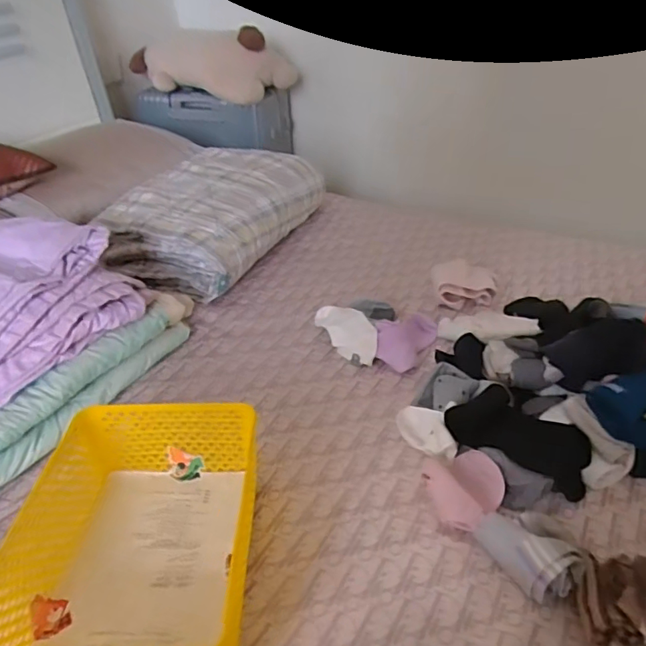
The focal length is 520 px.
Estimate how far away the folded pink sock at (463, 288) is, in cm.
94.7
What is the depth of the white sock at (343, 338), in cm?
84.7
